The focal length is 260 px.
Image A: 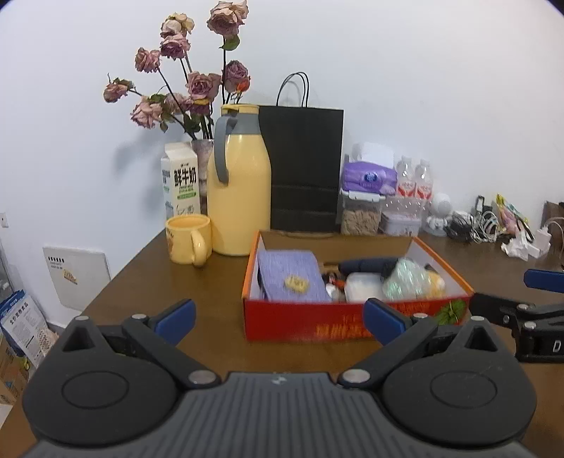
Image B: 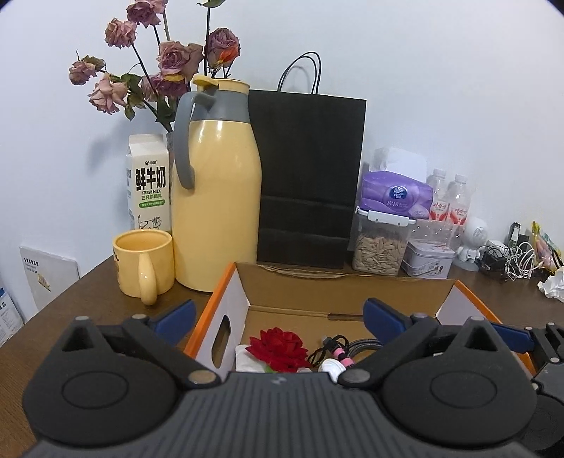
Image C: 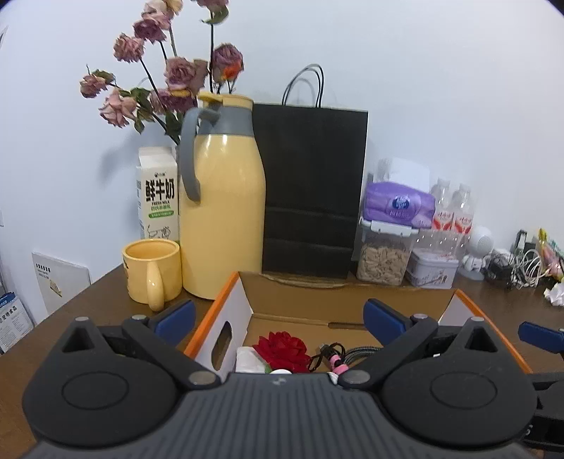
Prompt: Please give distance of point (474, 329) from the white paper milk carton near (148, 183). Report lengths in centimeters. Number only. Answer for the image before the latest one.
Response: 48.6

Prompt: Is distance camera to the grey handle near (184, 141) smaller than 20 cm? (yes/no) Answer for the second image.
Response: no

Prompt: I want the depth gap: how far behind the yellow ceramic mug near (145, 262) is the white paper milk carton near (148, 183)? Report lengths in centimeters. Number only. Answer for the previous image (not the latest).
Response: 11.8

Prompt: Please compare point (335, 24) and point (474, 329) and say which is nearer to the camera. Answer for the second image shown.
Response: point (474, 329)

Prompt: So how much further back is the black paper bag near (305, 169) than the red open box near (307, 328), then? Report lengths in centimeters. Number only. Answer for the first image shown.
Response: 32.9

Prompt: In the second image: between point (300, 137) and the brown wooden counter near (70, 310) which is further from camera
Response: point (300, 137)

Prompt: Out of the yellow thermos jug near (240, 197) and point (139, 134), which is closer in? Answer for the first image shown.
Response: yellow thermos jug near (240, 197)

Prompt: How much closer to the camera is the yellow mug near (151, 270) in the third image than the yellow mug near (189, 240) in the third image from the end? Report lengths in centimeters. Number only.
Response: 16.0

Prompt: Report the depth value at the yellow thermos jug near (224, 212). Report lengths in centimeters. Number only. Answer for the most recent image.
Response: 36.5

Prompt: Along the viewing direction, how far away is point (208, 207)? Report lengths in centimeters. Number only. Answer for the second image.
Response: 34.5

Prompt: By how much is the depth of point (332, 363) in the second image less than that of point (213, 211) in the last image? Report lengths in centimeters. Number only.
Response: 12.8

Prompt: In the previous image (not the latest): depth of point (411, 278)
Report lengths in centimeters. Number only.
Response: 33.0

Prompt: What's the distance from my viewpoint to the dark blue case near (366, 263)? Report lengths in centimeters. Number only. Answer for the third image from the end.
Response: 40.4

